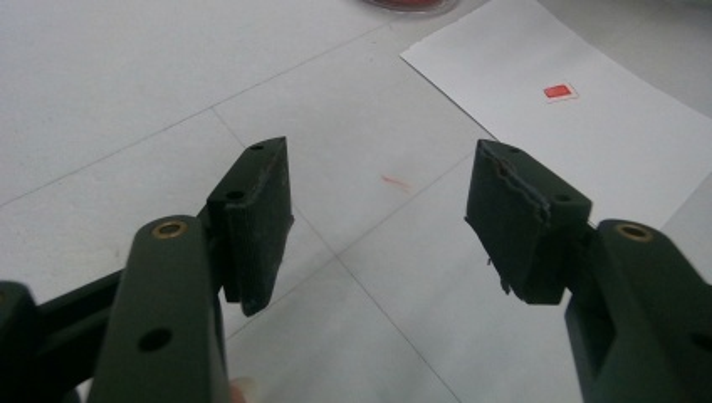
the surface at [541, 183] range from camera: 82 mm
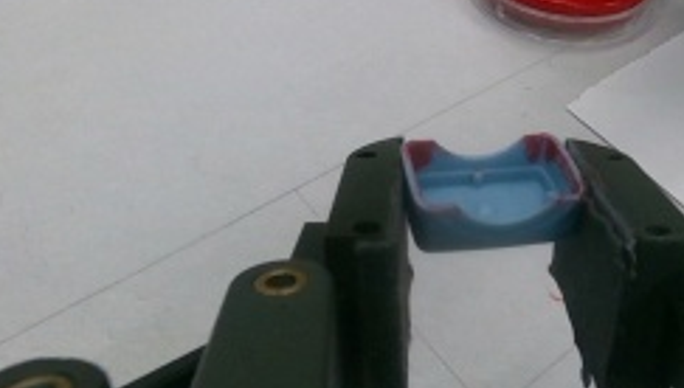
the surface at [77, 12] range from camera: 261 mm
